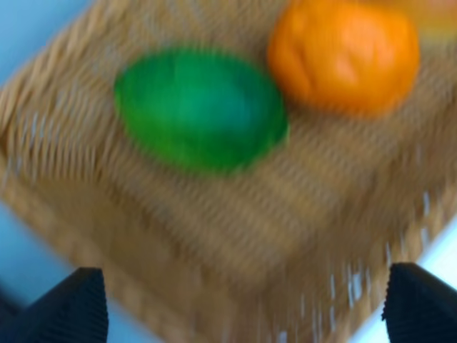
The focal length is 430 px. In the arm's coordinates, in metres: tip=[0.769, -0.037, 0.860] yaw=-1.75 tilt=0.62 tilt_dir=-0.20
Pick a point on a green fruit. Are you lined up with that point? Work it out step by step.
Green fruit: pixel (200, 107)
Where the gripper would land if lowered straight down: (235, 274)
Gap right in the picture ~ -0.017 m
Gap up in the picture ~ 0.076 m
Picture right, in the arm's axes = (cos(yaw), sin(yaw)) = (cos(-1.75), sin(-1.75)) = (-0.178, -0.984)
Picture up, in the arm's axes = (-sin(yaw), cos(yaw)) = (0.984, -0.178)
Move = gap right * picture right + gap up * picture up = -0.017 * (-0.178, -0.984) + 0.076 * (0.984, -0.178) = (0.078, 0.003) m
Target = tip + move = (0.769, -0.037) + (0.078, 0.003) = (0.847, -0.034) m
Length of the move = sqrt(0.078**2 + 0.003**2) = 0.078 m
Lined up (within 0.02 m)? 0.078 >= 0.02, so no
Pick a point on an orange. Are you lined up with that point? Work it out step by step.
Orange: pixel (346, 53)
Where the gripper would land if lowered straight down: (235, 274)
Gap right in the picture ~ 0.043 m
Gap up in the picture ~ 0.085 m
Picture right, in the arm's axes = (cos(yaw), sin(yaw)) = (cos(-1.75), sin(-1.75)) = (-0.178, -0.984)
Picture up, in the arm's axes = (-sin(yaw), cos(yaw)) = (0.984, -0.178)
Move = gap right * picture right + gap up * picture up = 0.043 * (-0.178, -0.984) + 0.085 * (0.984, -0.178) = (0.076, -0.057) m
Target = tip + move = (0.769, -0.037) + (0.076, -0.057) = (0.845, -0.094) m
Length of the move = sqrt(0.076**2 + (-0.057)**2) = 0.095 m
Lined up (within 0.02 m)? 0.095 >= 0.02, so no
